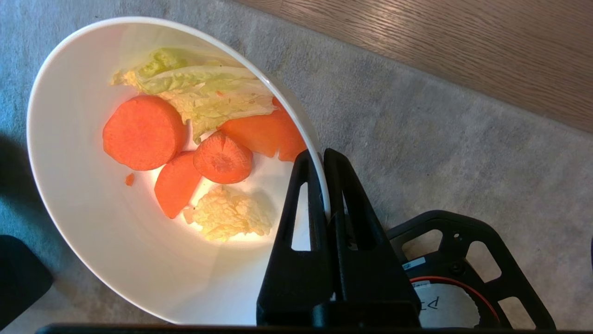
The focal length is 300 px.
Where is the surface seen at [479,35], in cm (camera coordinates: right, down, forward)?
(37.8, -27.8, 61.4)

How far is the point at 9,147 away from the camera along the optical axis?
91.0 centimetres

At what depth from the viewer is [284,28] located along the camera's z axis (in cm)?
68.1

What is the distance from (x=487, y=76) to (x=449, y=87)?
0.078 metres

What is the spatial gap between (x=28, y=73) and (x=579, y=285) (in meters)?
1.523

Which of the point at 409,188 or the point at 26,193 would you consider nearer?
the point at 409,188

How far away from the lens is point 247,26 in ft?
2.280

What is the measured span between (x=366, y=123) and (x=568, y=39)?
422 millimetres

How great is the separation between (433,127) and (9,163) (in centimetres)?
124.0

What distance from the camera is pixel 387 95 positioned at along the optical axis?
26.42 inches

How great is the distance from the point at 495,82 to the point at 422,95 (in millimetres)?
149

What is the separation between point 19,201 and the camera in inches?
37.49

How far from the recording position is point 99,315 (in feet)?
3.270

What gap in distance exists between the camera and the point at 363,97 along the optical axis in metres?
0.681

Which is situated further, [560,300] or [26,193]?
[26,193]

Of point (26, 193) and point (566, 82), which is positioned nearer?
point (566, 82)

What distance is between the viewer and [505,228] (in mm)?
685

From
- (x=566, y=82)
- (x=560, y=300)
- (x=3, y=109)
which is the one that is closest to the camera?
(x=566, y=82)

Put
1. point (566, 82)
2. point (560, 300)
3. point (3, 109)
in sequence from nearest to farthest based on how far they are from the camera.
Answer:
point (566, 82) < point (560, 300) < point (3, 109)

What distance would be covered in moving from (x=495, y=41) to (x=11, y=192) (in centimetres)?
141.9

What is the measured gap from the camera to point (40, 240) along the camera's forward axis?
972mm

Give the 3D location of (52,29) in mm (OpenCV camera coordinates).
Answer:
(-661, -372, 793)

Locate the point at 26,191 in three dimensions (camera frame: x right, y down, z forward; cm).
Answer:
(-86.6, 7.3, 93.8)
